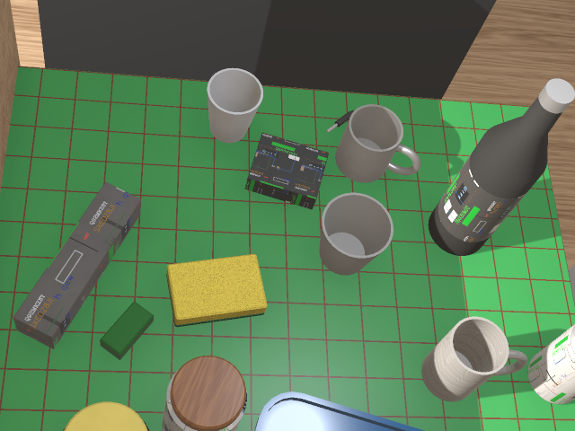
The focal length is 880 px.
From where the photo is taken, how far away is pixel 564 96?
0.860 meters

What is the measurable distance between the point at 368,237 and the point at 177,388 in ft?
1.122

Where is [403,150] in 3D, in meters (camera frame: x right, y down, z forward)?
(0.143, -0.080, 1.085)

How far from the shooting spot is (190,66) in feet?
5.153

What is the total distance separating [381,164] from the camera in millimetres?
1099

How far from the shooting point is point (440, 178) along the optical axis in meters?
1.157

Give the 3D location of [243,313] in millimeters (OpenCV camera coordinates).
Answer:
(-50, 112, 1007)

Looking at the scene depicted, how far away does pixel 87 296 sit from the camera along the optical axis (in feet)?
3.274

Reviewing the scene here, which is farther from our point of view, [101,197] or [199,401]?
[101,197]

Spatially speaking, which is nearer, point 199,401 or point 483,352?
point 199,401

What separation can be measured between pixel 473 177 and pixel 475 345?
0.631 ft

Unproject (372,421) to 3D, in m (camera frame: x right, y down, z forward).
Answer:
(0.094, 0.228, 0.978)

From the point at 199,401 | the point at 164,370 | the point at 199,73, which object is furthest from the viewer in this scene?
the point at 199,73

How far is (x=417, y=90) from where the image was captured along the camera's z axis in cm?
165.3

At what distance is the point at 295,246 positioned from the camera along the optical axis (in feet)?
3.523

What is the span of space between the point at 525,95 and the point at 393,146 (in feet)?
4.098

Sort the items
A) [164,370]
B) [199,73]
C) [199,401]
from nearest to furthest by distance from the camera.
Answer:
[199,401], [164,370], [199,73]

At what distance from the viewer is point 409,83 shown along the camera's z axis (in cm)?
163.2

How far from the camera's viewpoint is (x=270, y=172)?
1.082m

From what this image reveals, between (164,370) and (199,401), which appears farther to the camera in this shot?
(164,370)

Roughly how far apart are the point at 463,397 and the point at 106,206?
0.462 meters

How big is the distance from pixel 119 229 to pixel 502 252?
47.9 cm

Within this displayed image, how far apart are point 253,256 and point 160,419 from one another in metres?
0.213
